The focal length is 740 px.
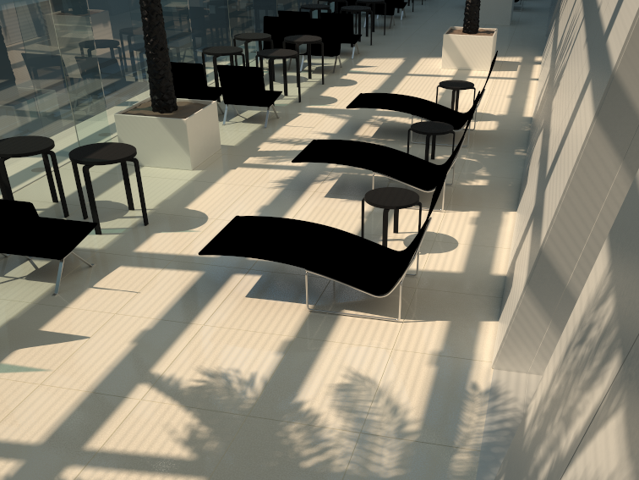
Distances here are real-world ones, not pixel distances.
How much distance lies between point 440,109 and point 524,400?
705 centimetres

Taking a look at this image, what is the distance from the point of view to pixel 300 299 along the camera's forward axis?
673 cm

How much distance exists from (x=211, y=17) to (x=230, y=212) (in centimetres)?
698

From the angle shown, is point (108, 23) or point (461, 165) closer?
point (461, 165)

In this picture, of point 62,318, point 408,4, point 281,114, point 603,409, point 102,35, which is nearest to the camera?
point 603,409

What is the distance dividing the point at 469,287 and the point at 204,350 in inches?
101

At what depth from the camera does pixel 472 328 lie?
20.3 feet

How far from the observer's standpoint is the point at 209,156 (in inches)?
418

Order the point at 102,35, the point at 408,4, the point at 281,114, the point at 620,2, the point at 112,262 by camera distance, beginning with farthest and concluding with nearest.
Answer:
the point at 408,4, the point at 281,114, the point at 102,35, the point at 112,262, the point at 620,2

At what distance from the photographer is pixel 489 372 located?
556cm

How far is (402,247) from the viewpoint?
25.4 feet

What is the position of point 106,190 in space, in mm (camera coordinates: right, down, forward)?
(-2577, -559, 9436)

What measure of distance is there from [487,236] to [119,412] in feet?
14.6

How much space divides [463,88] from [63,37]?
5.77 metres

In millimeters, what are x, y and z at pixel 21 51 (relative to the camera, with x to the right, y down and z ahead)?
(-3485, -2143, 9509)

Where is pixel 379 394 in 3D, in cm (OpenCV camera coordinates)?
(43, 112, 531)

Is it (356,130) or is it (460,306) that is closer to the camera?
(460,306)

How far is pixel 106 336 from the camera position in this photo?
6180 mm

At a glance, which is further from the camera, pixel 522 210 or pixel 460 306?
pixel 522 210

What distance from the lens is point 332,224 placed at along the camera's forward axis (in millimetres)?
8349

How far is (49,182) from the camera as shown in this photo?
8.98 m

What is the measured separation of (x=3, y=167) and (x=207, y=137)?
3.01m

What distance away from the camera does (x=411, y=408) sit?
514 cm
